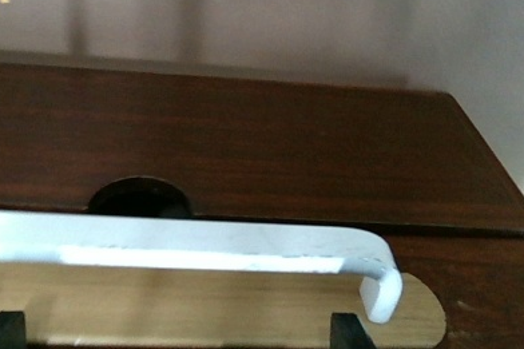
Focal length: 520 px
The side offset from the fingertips to the white bar handle seen at 115,244 works out to 1.6 cm left.
The three-part move needed to put the fingertips on the pale oblong plate seen at 115,309 is 2.0 cm left, 0.6 cm up and 0.1 cm back.
The estimated depth of the white bar handle seen at 115,244 from the camera is 14.4 cm.
